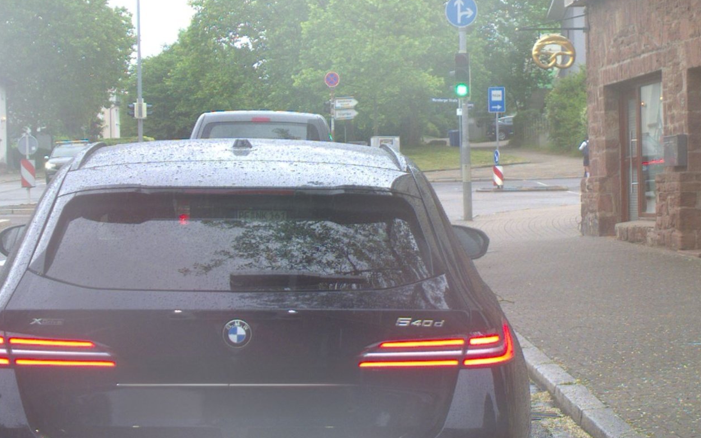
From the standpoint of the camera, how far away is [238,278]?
5481 millimetres

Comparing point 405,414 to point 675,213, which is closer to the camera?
point 405,414

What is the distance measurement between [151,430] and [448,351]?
2.85 feet

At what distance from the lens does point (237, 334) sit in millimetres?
5472

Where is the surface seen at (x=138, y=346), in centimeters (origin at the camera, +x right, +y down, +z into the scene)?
(-61, 36, 550)

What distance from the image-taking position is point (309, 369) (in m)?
5.48

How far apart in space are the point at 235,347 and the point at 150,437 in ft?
1.14

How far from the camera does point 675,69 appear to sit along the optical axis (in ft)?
75.2

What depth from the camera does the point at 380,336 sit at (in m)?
5.53

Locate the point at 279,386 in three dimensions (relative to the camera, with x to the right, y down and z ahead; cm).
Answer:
(-20, 47, 544)

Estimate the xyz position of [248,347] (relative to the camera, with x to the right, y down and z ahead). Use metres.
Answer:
(-0.29, 0.36, 5.43)

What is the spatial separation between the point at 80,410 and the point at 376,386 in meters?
0.85

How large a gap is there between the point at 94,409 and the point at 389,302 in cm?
90

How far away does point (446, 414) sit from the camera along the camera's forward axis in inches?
218

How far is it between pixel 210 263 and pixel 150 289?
193 millimetres

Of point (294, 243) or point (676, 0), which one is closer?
point (294, 243)

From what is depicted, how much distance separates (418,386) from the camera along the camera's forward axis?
553 cm

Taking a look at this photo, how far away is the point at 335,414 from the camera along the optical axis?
215 inches

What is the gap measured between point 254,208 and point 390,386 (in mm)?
645

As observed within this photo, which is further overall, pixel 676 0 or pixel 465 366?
pixel 676 0

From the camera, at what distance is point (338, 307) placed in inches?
217
